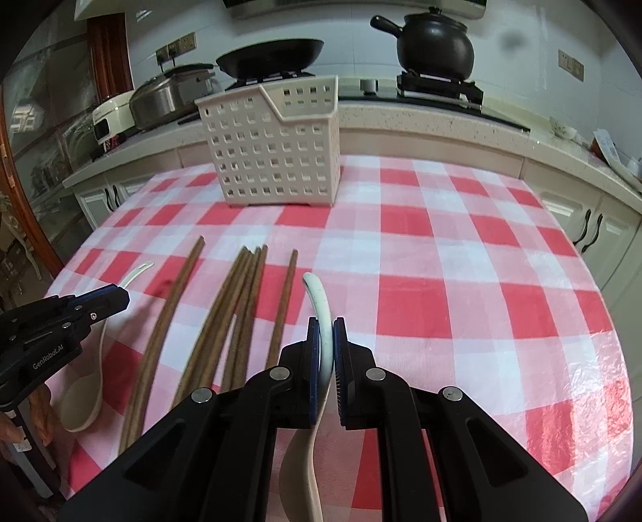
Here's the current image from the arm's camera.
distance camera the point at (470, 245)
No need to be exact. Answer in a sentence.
That's 9 in.
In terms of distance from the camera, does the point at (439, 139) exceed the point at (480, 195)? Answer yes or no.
yes
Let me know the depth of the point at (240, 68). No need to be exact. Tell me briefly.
Roughly 18 in.
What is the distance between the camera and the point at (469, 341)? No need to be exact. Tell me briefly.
Depth: 6 in.
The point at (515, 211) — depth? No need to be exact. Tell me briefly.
Approximately 10 in.
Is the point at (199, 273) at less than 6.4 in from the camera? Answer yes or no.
no
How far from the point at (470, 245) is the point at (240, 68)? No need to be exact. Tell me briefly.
About 26 in, straight-line.
